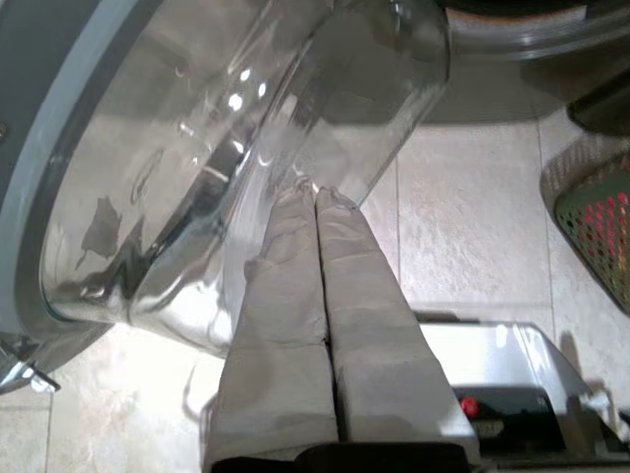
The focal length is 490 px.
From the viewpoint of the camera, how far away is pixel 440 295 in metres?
1.014

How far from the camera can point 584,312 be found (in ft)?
3.480

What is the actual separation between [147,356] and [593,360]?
902 mm

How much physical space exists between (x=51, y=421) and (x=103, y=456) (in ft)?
0.389

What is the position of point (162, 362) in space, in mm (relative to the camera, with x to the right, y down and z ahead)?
(-296, 243, 921)

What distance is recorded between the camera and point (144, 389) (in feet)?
2.985

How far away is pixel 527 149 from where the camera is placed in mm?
1098

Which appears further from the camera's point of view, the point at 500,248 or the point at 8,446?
the point at 500,248

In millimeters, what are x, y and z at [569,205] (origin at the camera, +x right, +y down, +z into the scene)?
(504, -63, 1012)

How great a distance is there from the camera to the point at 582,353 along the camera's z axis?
1049 millimetres

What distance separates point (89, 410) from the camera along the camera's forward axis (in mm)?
890

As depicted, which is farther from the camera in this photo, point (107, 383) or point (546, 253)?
point (546, 253)

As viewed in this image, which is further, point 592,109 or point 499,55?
point 592,109

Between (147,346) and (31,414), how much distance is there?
0.249m

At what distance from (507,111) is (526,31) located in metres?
0.289

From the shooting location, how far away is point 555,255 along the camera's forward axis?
3.508ft

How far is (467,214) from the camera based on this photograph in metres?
1.051

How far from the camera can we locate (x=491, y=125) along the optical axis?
1094mm

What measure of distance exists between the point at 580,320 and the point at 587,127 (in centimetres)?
42.7

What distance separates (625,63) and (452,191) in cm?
36.6

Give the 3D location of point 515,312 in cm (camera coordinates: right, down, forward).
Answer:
(40.7, 15.4, 103.4)
